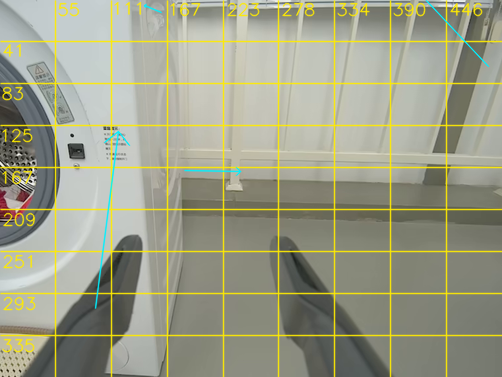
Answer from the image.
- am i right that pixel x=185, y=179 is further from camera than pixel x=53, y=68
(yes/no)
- Yes.
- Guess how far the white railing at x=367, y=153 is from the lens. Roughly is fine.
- Approx. 1.5 m.
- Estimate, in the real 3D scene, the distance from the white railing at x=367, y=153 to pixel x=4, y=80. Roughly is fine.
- Approx. 1.4 m.
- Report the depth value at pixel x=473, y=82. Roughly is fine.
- Approx. 1.5 m.
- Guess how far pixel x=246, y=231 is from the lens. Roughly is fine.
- Approx. 1.3 m.
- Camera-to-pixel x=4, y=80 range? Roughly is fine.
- Approx. 0.4 m.
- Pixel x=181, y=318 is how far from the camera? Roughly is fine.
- Approx. 0.8 m.
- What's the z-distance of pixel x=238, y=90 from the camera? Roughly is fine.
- Approx. 1.3 m.
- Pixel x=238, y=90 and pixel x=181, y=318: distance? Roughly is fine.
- Approx. 0.9 m.
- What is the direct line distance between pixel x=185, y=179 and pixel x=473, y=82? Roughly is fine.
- Approx. 1.3 m.
